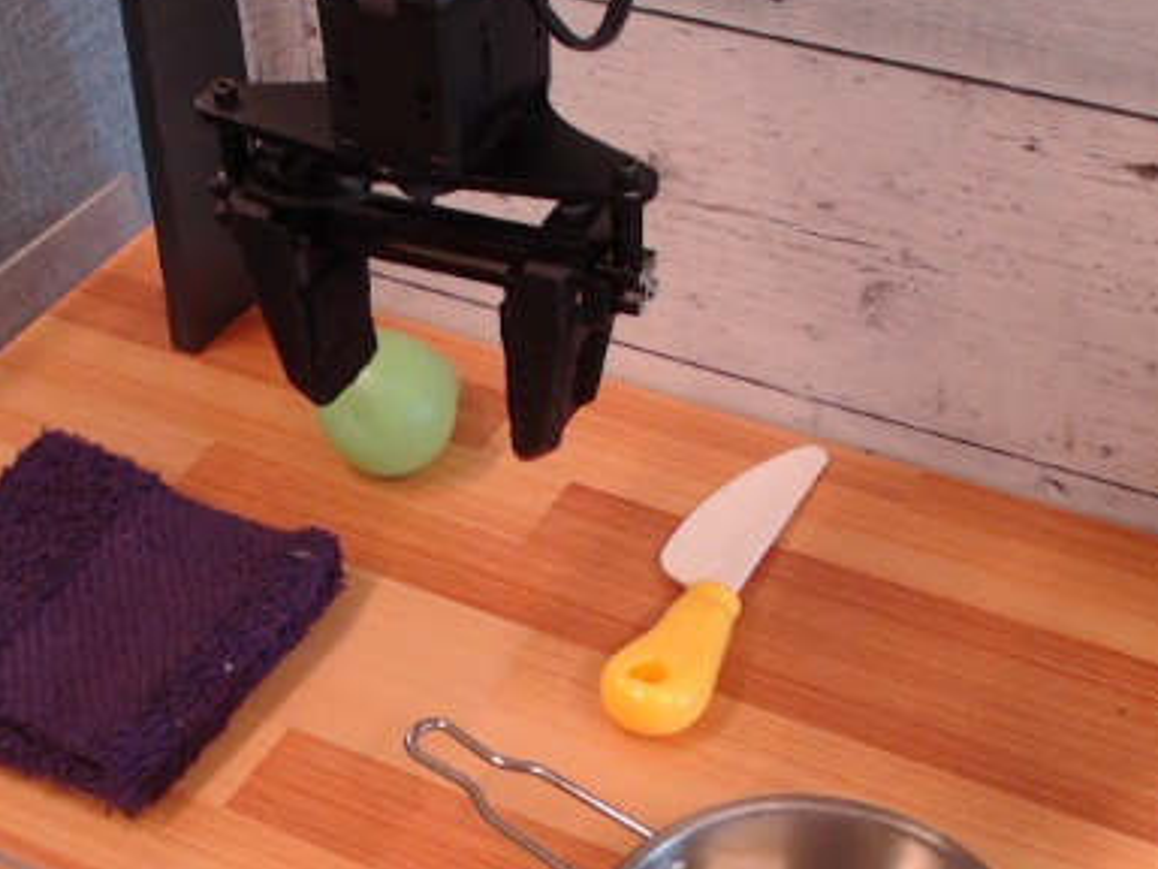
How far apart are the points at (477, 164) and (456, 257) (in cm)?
2.4
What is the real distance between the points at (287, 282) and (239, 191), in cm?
2.1
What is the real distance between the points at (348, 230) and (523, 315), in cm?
4.7
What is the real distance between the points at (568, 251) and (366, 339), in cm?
8.1
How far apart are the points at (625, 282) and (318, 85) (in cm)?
8.3
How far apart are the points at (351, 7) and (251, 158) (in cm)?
5.4
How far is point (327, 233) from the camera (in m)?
0.40
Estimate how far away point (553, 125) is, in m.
0.38
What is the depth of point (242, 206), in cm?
38.9
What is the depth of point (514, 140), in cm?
37.2
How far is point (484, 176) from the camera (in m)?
0.36
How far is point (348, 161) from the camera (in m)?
0.37
